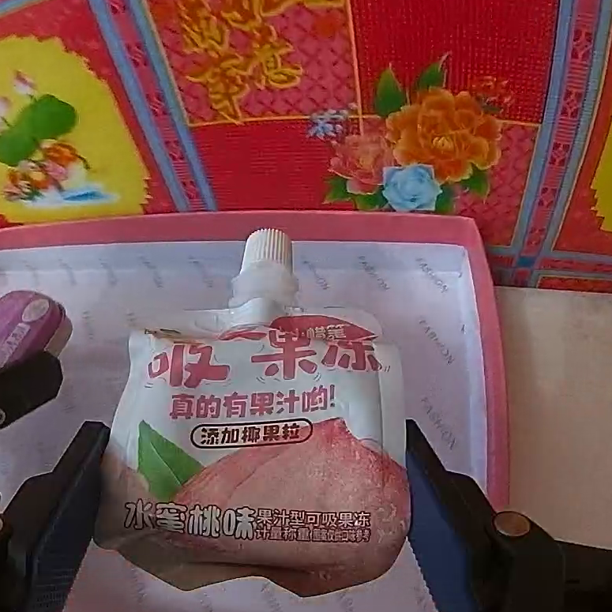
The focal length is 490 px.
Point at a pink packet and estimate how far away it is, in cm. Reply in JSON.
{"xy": [257, 433], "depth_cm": 10.0}
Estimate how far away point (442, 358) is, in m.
0.181
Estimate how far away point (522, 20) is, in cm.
11.0
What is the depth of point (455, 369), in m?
0.177
